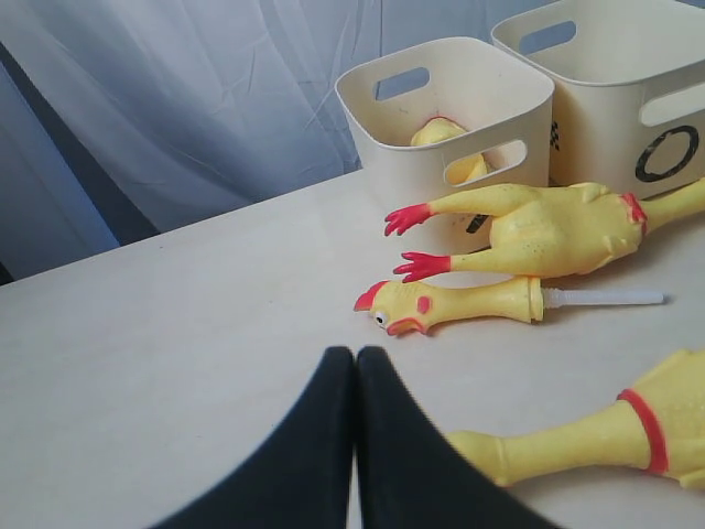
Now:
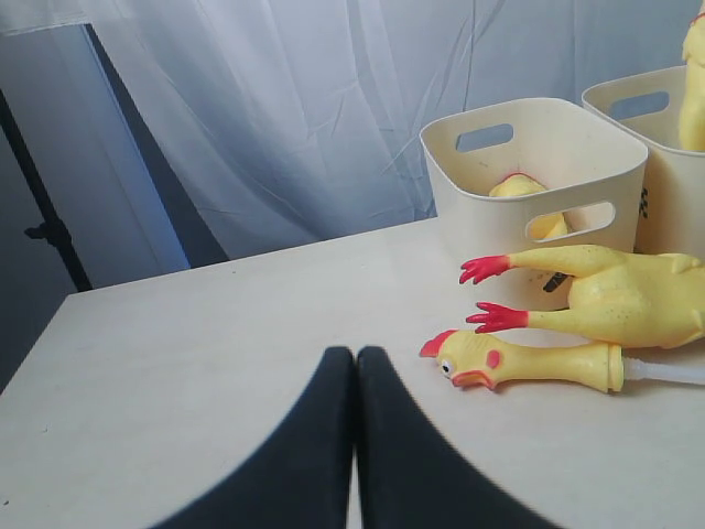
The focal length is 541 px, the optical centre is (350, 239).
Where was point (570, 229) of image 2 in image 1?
[489, 169]
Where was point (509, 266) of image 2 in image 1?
[430, 213]
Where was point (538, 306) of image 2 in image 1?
[461, 249]
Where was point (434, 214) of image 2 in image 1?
[360, 166]
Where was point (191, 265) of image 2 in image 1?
[119, 242]
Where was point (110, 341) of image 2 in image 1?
[37, 333]
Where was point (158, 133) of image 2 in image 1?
[60, 107]
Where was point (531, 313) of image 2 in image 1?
[453, 257]
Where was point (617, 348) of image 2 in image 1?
[536, 281]
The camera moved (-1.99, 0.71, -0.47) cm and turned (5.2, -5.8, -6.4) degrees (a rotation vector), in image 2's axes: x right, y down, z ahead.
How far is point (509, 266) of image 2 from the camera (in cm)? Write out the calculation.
In image 1: (430, 213)
Lens distortion: small
With the camera's turn undone = (430, 213) rotated by (-5.2, 5.8, 6.4) degrees = (487, 274)
Parallax in x = 487 − 509 = -22 px
Pixels from centre = 487 − 350 = 137 px
Depth = (focal length × move right − pixels from centre × move ahead) ÷ parallax = (541 × (-1.99) − 137 × (-0.47)) ÷ (-22) = (-1076.59 − (-64.39)) ÷ (-22) = -1012.2 ÷ (-22) = 46.0 cm
